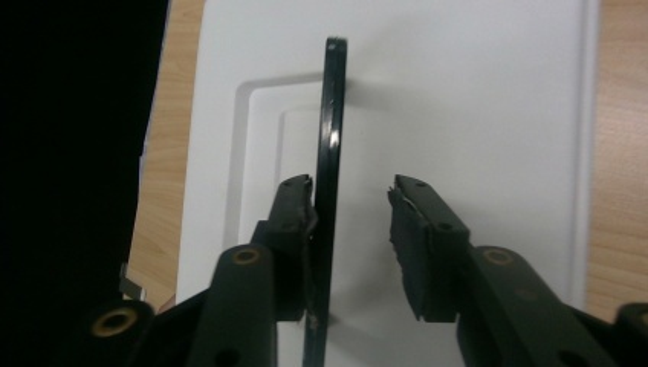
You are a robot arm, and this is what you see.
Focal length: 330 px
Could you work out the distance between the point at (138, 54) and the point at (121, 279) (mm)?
307mm
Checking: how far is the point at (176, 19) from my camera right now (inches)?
16.3in
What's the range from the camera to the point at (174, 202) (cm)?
40.1cm
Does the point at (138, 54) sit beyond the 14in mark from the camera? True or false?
true
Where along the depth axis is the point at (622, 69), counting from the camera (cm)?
20.8cm
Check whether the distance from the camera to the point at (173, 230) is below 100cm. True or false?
true
